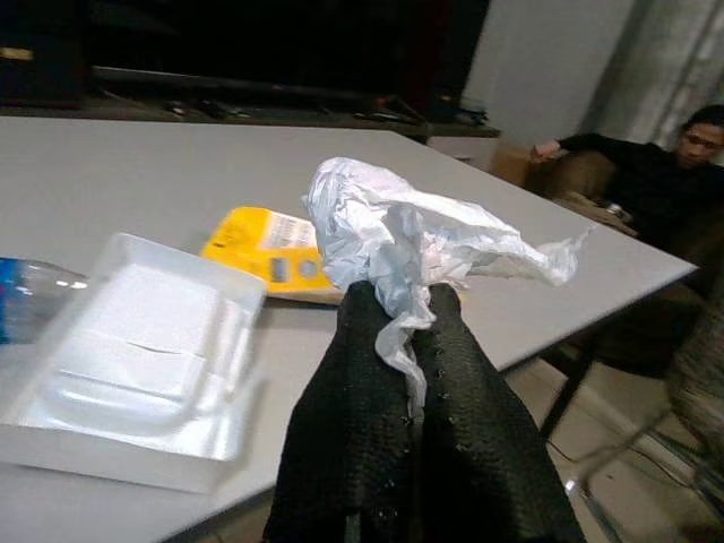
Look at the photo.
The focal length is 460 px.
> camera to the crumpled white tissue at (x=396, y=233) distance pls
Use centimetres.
9.9 cm.
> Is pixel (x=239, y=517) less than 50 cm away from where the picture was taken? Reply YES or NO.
YES.
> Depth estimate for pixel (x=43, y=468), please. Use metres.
0.212 m.
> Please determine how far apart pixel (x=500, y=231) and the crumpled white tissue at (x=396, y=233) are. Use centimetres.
2.3 cm.
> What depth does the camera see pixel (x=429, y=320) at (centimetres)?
7.3 cm.
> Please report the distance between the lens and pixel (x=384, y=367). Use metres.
0.065 m.
